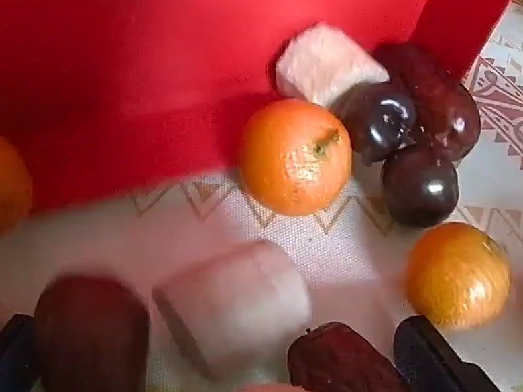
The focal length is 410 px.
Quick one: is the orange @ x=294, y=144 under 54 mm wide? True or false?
True
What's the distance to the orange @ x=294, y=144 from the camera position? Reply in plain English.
The camera is separated from the orange @ x=294, y=144 by 0.123 m.
